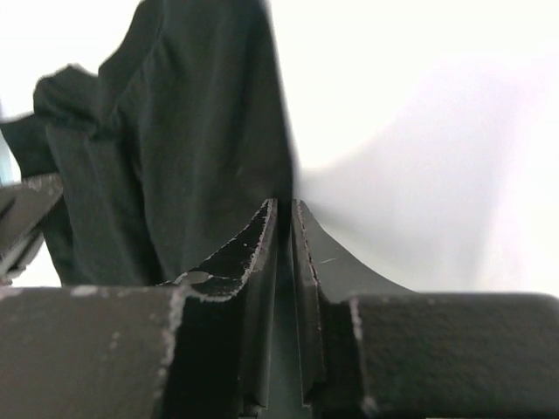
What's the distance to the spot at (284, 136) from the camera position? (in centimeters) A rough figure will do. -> Around 17 centimeters.
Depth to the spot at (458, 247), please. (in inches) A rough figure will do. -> Roughly 5 inches.
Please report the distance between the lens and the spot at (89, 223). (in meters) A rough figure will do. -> Depth: 0.27 meters.
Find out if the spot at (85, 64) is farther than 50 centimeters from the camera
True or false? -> False
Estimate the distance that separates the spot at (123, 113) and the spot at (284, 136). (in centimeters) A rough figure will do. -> Close to 13 centimeters.
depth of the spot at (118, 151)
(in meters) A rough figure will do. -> Approximately 0.23 meters.
